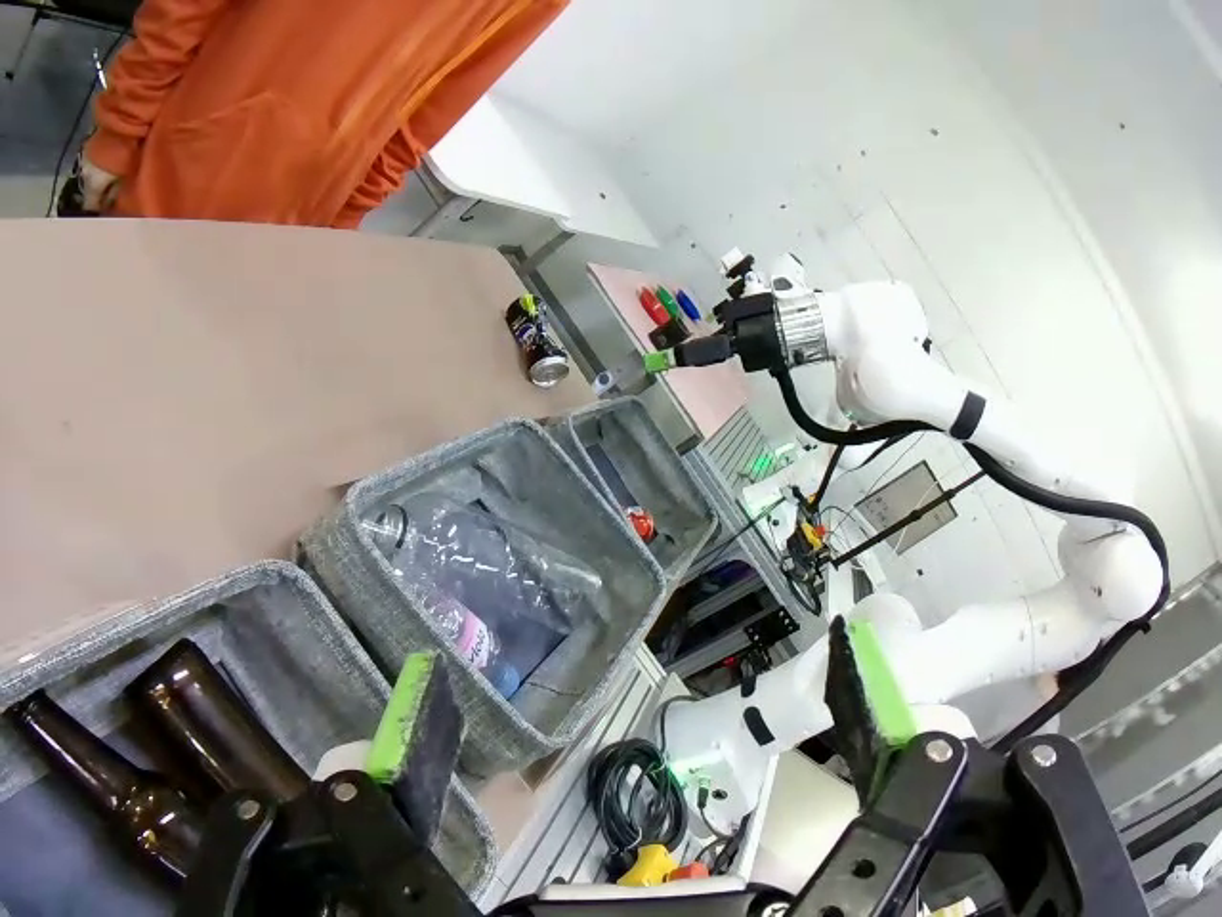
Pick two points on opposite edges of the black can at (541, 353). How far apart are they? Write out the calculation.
Real size ≈ 13.4 cm
Edge pixels: (515, 301), (556, 383)
Size in the image = √((556 − 515)² + (383 − 301)²) = 92 px
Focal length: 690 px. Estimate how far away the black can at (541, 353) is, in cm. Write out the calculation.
Depth = focal length × real size / size in the image = 690 × 13.4 / 92 = 100.5 cm
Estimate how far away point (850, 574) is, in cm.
241.6
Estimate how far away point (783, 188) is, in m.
2.780
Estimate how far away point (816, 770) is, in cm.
111.0
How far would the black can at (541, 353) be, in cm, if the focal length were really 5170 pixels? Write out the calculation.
Depth = focal length × real size / size in the image = 5170 × 13.4 / 92 = 753.0 cm
